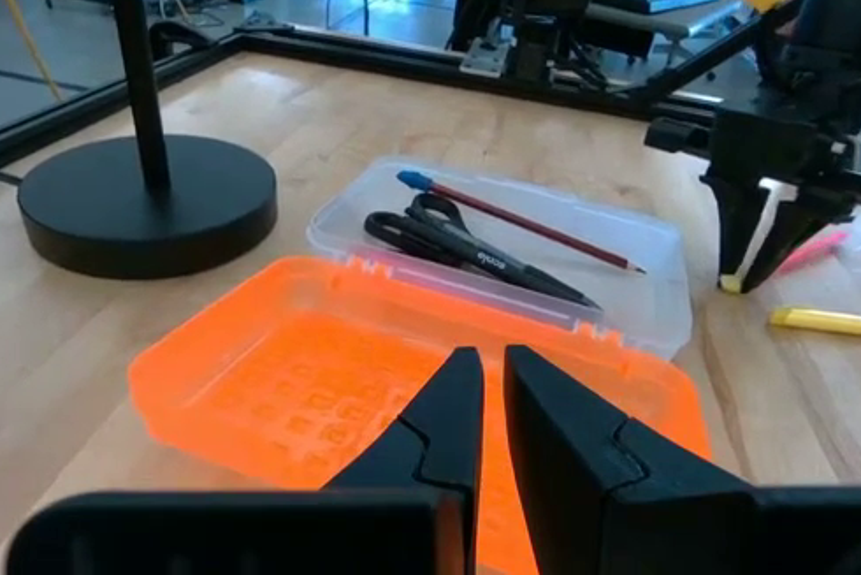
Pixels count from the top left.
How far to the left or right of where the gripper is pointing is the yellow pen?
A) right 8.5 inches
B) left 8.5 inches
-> A
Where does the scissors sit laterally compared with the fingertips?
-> Left 0.6 inches.
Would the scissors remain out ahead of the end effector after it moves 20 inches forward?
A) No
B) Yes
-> A
